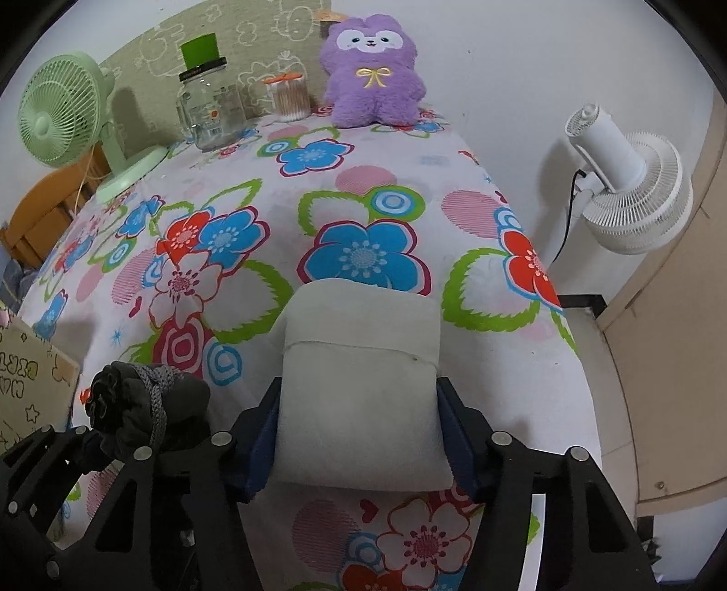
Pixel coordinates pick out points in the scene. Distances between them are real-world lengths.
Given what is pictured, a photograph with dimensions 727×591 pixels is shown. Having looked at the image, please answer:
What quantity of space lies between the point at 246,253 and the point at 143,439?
0.139 m

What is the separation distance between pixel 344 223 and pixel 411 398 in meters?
0.136

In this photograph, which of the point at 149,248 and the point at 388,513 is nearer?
the point at 388,513

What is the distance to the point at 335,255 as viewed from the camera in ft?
0.575

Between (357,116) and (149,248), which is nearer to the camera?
(149,248)

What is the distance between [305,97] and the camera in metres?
0.351

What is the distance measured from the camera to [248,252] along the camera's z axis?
0.182 m

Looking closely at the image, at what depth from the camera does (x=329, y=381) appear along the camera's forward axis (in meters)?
0.097

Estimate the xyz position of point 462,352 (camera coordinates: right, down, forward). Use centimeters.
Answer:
(4.9, 2.8, 13.1)

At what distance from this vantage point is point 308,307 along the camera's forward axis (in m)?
0.116

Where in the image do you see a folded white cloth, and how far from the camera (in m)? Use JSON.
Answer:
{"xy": [363, 382], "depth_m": 0.097}

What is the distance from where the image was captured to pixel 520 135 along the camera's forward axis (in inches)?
17.35

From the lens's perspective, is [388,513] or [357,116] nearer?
[388,513]

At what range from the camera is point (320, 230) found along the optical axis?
19.1 cm

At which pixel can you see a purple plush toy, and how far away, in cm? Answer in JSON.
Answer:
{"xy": [370, 72], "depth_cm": 27.4}

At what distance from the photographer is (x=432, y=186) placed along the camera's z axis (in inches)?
8.74

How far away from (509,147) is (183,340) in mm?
622

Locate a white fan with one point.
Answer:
[632, 181]

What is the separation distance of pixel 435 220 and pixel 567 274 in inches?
35.73

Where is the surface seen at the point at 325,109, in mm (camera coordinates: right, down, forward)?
(-63, -315, 396)
